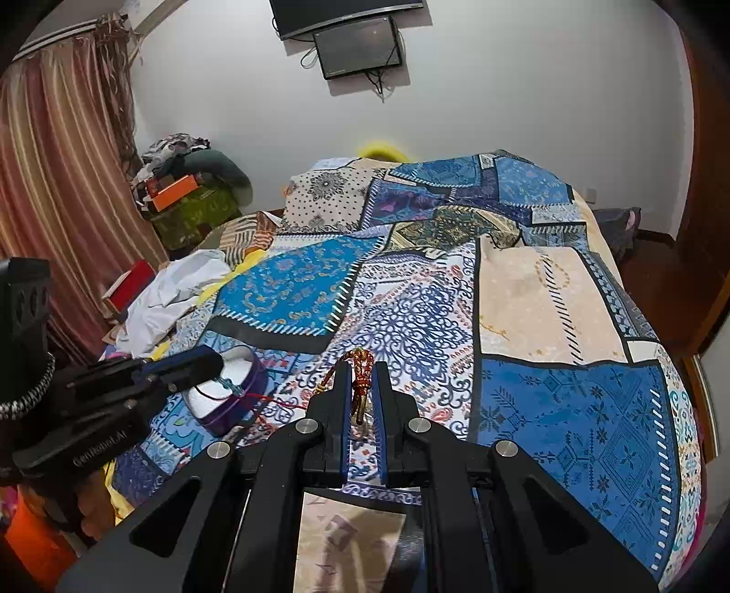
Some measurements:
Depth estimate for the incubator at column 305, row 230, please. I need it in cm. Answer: I can't find the incubator in this picture.
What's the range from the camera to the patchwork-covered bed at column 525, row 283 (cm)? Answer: 28.4 cm
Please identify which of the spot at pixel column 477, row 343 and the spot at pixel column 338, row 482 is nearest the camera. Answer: The spot at pixel column 338, row 482
